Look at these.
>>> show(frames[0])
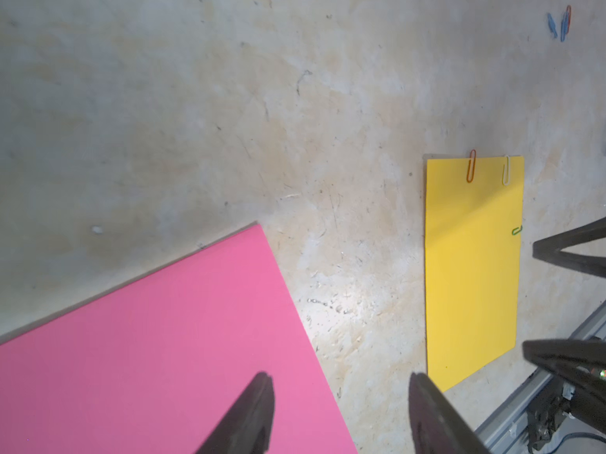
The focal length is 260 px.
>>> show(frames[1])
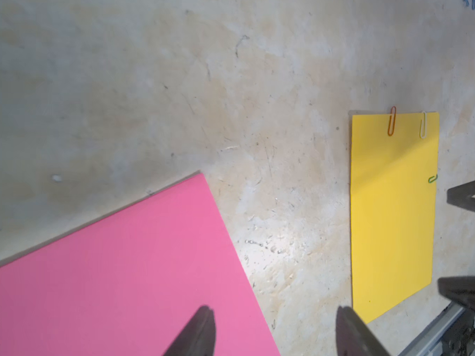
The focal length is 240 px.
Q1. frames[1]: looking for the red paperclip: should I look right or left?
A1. right

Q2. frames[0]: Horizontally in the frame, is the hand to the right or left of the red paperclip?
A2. left

